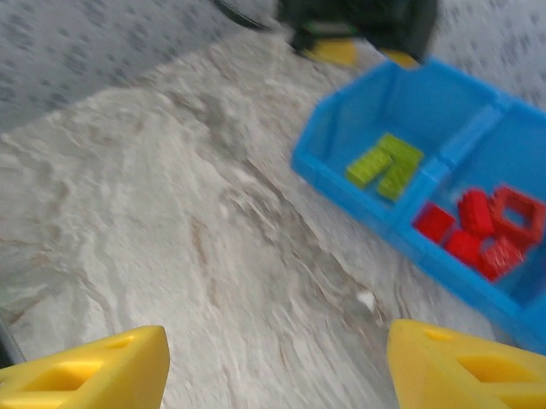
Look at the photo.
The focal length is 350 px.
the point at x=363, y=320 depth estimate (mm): 372
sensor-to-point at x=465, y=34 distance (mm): 578
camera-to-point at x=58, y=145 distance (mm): 502
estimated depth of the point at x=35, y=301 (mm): 367
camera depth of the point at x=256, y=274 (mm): 398
